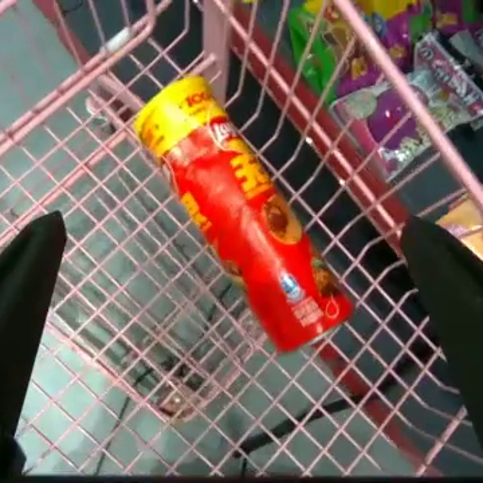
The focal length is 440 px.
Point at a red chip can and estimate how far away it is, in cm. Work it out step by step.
Pixel: (240, 213)
Edge pixels: (161, 91), (321, 336)
Size in pixels = sqrt((321 - 161)^2 + (336 - 91)^2) = 293 px
Actual size: about 19.1 cm
Depth = focal length * actual size / size in pixels = 440 * 19.1 / 293 = 28.7 cm
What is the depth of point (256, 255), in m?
0.287
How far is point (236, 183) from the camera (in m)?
0.288
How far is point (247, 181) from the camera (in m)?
0.290
